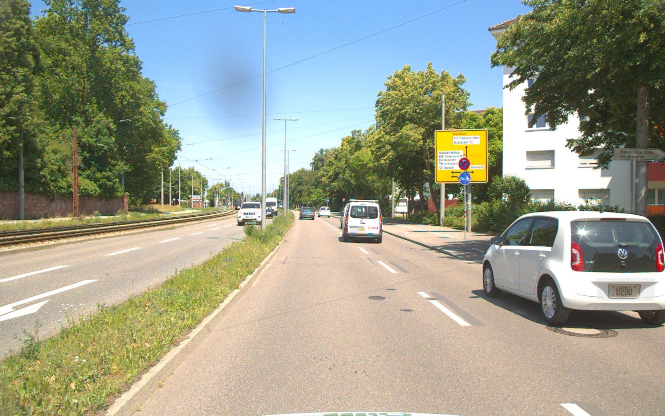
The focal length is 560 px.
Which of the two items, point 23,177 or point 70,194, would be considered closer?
point 23,177

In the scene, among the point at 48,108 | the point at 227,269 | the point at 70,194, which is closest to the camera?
the point at 227,269

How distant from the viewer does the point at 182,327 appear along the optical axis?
6.09 metres

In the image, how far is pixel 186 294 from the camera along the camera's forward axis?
826cm

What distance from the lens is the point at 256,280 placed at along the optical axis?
36.4 ft

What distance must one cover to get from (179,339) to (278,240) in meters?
15.6

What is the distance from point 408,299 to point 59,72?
204ft

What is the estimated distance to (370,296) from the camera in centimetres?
941

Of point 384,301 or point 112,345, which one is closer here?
point 112,345

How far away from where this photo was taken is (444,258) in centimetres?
1739

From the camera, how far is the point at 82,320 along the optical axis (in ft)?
20.0

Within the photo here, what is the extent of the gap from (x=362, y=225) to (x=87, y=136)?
44.5 meters

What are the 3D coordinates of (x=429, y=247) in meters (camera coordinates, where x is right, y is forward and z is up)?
(3.73, 22.67, -1.63)

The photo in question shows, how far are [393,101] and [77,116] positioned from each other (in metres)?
36.2

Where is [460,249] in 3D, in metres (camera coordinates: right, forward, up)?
(4.41, 20.06, -1.54)

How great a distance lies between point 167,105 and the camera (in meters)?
75.9

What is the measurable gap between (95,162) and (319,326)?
58.0 m

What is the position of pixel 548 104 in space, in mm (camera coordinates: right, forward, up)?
(7036, 18678, 3198)

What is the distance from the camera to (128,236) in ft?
86.7

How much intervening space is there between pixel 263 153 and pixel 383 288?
11917 millimetres

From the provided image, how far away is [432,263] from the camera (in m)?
15.5

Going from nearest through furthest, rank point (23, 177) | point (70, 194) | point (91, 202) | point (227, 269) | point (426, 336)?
point (426, 336), point (227, 269), point (23, 177), point (70, 194), point (91, 202)

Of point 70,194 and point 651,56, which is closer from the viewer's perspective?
point 651,56
